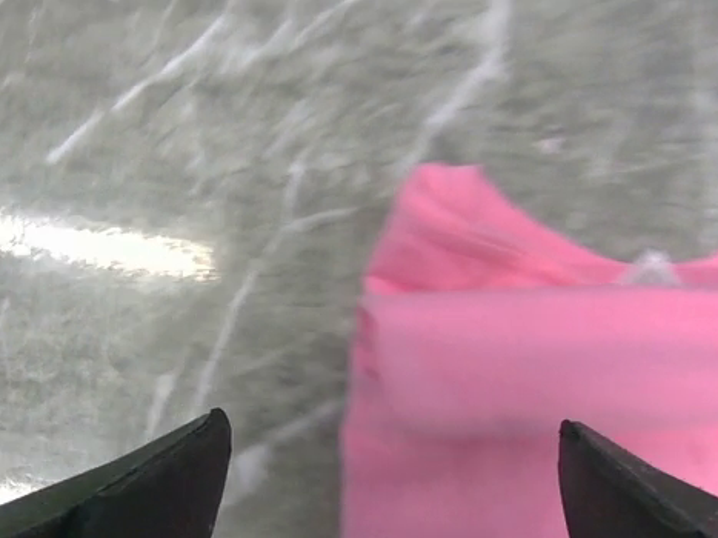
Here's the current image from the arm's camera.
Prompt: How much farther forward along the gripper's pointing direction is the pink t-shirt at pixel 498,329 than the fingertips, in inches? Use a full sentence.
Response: In the pointing direction, the distance still to close between the jaws and the pink t-shirt at pixel 498,329 is 2.9 in.

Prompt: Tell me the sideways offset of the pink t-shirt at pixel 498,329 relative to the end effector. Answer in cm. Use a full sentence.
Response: Measured sideways from the fingers, the position of the pink t-shirt at pixel 498,329 is 3.6 cm to the right.

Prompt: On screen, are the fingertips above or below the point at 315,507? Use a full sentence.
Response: The fingertips appear above the point at 315,507 in the camera image.

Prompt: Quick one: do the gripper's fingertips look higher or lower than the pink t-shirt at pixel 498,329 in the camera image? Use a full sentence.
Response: In the camera image, the gripper's fingertips appear lower than the pink t-shirt at pixel 498,329.

